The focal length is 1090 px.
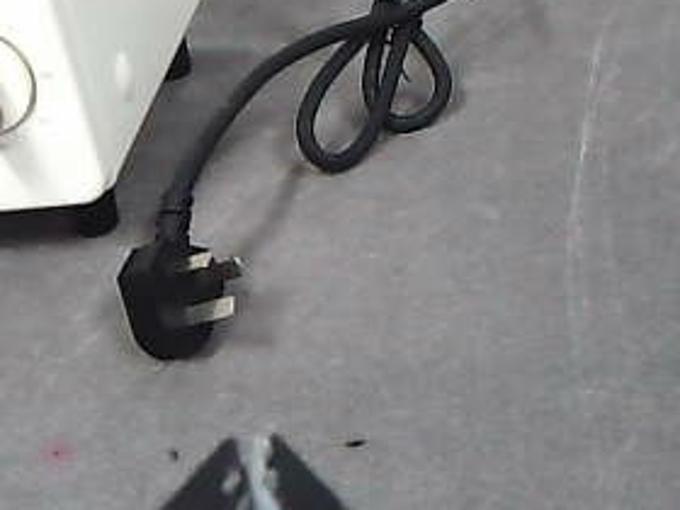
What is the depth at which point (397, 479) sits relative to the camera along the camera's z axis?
11.77 inches

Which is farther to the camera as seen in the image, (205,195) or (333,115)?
(333,115)

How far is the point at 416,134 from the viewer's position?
0.462 m

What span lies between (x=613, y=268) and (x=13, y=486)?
0.201 m

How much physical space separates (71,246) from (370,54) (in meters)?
0.150

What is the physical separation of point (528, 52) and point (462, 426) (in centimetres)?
24.9

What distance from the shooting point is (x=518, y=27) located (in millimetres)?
534

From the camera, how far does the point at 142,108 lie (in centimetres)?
43.3

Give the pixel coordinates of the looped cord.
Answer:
[392,13]

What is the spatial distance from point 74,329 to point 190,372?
0.055m

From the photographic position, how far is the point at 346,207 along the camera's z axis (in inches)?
16.57

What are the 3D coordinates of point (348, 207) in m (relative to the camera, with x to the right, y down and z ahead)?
(0.003, -0.018, 0.421)

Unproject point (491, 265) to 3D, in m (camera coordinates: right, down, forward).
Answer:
(0.051, 0.004, 0.375)

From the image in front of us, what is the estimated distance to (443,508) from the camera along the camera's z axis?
0.287 metres

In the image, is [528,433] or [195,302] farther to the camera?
[195,302]

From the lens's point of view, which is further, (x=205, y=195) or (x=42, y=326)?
(x=205, y=195)

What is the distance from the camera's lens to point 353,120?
0.477m

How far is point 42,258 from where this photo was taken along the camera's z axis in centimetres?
41.9
